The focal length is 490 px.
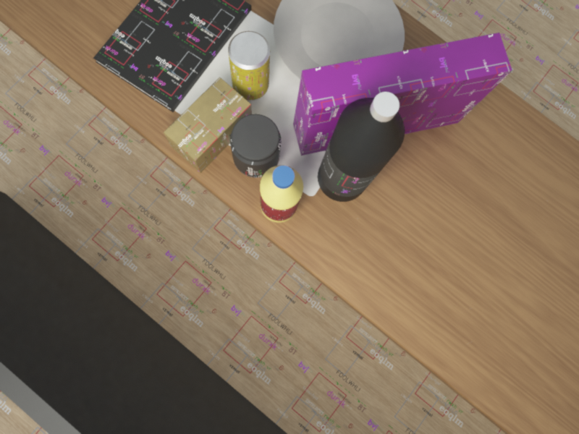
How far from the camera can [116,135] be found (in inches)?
59.21

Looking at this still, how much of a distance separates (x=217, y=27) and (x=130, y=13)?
0.16 m

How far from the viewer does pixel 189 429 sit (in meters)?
0.77

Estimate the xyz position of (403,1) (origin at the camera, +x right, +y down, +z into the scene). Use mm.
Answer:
(379, -717, 1645)

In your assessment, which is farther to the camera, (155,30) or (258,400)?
(258,400)

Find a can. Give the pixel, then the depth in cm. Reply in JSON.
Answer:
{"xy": [250, 64], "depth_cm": 76.5}

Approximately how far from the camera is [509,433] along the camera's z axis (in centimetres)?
80.2

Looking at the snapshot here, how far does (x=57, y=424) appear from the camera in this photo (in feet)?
1.65

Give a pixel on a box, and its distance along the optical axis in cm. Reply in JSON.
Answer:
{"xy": [410, 76], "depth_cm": 69.1}

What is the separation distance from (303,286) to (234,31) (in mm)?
782

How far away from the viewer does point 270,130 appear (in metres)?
0.77

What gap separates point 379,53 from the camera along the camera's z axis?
0.91 metres

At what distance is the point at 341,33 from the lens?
3.000 ft

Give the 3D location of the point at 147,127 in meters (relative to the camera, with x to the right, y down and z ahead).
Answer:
(-0.249, -0.156, 0.864)

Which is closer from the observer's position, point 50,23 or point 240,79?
point 240,79

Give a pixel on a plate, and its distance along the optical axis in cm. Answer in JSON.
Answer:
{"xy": [335, 31], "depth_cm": 91.5}

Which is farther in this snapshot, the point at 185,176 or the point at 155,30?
the point at 185,176

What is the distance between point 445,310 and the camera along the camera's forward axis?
83.2 cm

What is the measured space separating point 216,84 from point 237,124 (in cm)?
9.0

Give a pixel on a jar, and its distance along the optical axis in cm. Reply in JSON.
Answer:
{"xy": [255, 145], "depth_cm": 76.5}

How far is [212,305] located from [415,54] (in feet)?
3.15
